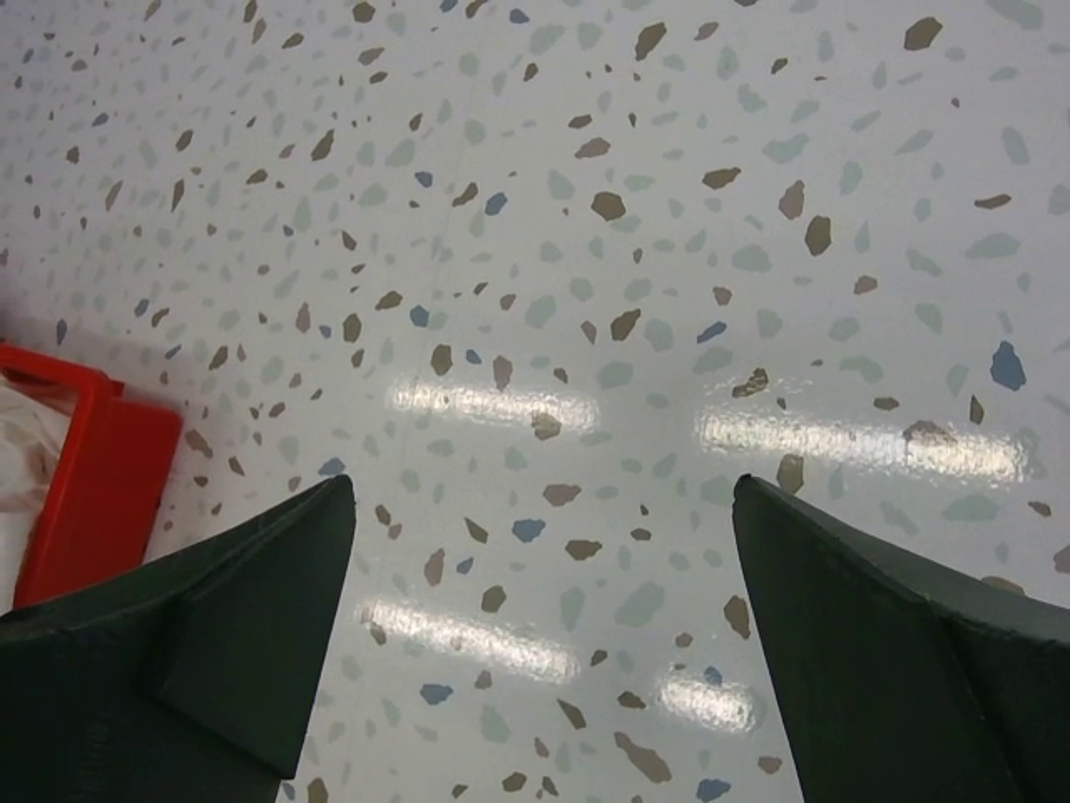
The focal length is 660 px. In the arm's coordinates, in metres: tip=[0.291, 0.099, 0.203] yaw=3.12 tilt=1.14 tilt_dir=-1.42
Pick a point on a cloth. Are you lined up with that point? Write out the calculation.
Cloth: at (30, 425)
Going straight down, the gripper lands at: (687, 532)
Gap right in the image ~ -0.404 m
Gap up in the image ~ 0.072 m
Image right, in the arm's axes = (cos(yaw), sin(yaw)) = (cos(3.12), sin(3.12)) = (-1.000, 0.022)
Image up, in the arm's axes = (-sin(yaw), cos(yaw)) = (-0.022, -1.000)
Move = gap right * image right + gap up * image up = -0.404 * (-1.000, 0.022) + 0.072 * (-0.022, -1.000) = (0.402, -0.081) m
Goal = tip + move = (0.291, 0.099) + (0.402, -0.081) = (0.693, 0.018) m
Length of the move = sqrt(0.402**2 + (-0.081)**2) = 0.410 m
Lined up (within 0.02 m)? 0.410 >= 0.02, so no
